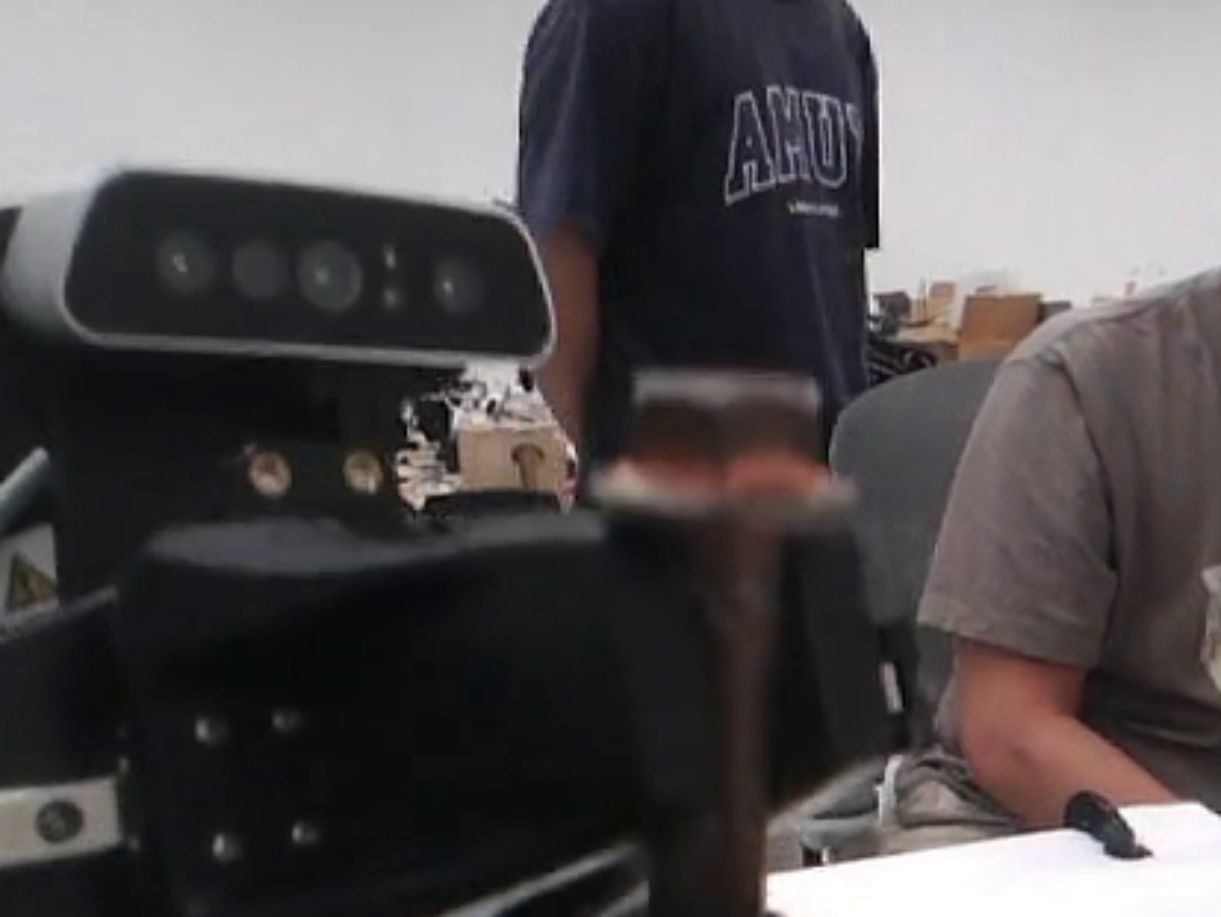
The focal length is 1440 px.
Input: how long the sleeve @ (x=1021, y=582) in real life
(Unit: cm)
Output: 17.8 cm
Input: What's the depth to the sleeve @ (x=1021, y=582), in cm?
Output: 93.6 cm
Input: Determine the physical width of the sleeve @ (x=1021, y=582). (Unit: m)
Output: 0.107 m
